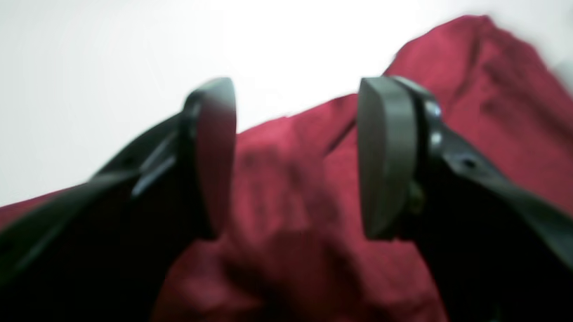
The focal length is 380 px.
In camera coordinates, the T-shirt near column 518, row 155 has a depth of 20 centimetres.
The distance from point column 121, row 112 to the T-shirt near column 518, row 155 is 20 centimetres.
The actual distance between point column 65, row 212 and point column 17, row 41 is close to 15 centimetres.
Out of point column 65, row 212 and point column 165, row 64, closest to the camera is point column 65, row 212.
The vector from point column 165, row 64 to point column 247, row 262 has a length of 10 centimetres.
Point column 445, row 85 sits 20 centimetres from the camera.
